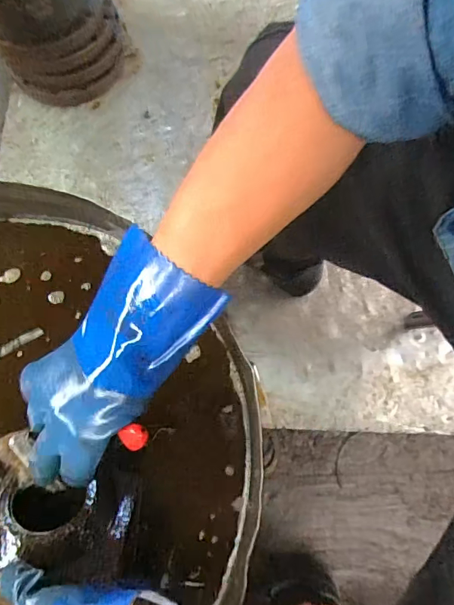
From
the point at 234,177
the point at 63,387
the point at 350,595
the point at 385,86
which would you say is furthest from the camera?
the point at 350,595

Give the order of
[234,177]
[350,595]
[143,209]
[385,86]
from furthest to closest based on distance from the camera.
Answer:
1. [143,209]
2. [350,595]
3. [234,177]
4. [385,86]

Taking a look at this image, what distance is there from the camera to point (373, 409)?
790 millimetres

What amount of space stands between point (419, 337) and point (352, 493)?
0.307 meters

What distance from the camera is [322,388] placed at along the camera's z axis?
2.613 ft

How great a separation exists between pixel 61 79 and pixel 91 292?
2.028 feet

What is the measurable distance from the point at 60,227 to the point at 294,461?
0.543 m

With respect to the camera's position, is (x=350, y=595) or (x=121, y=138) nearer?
(x=350, y=595)

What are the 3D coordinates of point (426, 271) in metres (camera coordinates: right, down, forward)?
(0.208, -0.034, 0.471)

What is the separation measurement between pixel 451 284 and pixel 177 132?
0.708 meters

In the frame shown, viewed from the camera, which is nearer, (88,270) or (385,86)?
(385,86)

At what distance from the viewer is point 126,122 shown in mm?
933

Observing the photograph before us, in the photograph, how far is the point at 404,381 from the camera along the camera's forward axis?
813 millimetres

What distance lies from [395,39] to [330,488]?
71.1cm

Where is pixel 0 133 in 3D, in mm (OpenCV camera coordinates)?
(-496, -372, 905)

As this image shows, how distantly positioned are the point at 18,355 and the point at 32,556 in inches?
8.18

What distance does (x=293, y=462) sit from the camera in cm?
76.3

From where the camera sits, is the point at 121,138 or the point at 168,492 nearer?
the point at 168,492

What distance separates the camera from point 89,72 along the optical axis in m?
0.910

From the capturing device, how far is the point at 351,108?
0.244m

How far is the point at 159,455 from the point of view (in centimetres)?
52.3

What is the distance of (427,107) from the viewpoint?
0.242 metres

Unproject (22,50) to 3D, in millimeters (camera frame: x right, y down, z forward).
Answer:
(-412, -510, 830)
